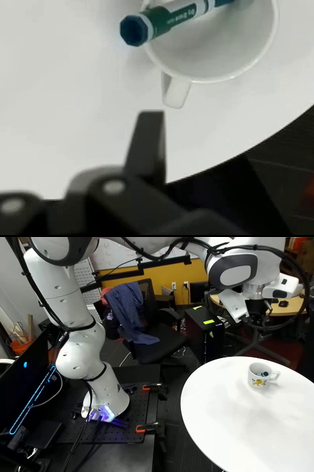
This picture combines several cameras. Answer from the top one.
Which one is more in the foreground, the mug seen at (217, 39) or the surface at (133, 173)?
Closer: the surface at (133, 173)
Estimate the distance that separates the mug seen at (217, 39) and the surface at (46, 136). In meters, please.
approx 0.187m
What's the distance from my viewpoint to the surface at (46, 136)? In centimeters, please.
Roughly 52.8cm from the viewpoint.
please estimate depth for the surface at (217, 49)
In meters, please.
Looks like 0.432m.
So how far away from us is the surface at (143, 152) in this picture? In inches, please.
I'd estimate 5.3in.
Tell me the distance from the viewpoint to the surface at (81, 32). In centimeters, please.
About 47.2cm.
